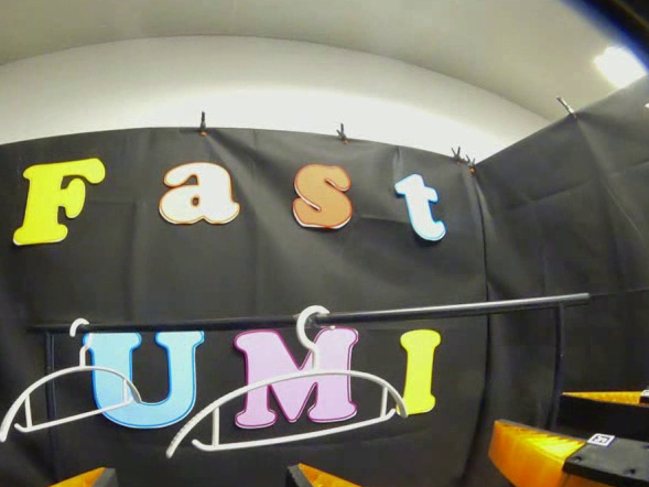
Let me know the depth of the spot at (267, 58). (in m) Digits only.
1.608

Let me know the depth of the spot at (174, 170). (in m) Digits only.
1.010

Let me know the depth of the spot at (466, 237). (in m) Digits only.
1.281

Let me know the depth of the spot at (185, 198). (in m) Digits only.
0.991

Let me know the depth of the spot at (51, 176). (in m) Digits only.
0.855

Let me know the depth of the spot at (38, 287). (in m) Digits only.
0.735

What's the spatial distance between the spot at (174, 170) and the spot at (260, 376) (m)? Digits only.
0.744

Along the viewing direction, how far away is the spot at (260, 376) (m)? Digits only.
0.838

